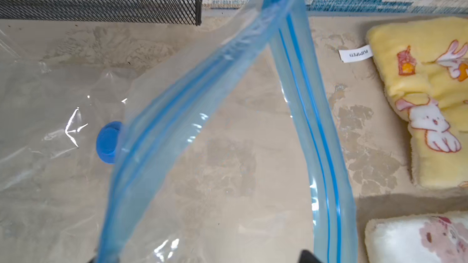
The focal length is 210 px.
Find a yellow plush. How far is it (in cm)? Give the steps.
Pixel: (445, 61)
Edges: (441, 18), (445, 187)
Apparent size = √((445 - 441)² + (187 - 18)²) = 169 px
Physical size ≈ 26.0 cm
Distance = focal length × physical size / apparent size = 210 × 26.0 / 169 = 32.3 cm
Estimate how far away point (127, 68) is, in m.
0.339
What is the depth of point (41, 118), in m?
0.312
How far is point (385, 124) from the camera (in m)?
0.332
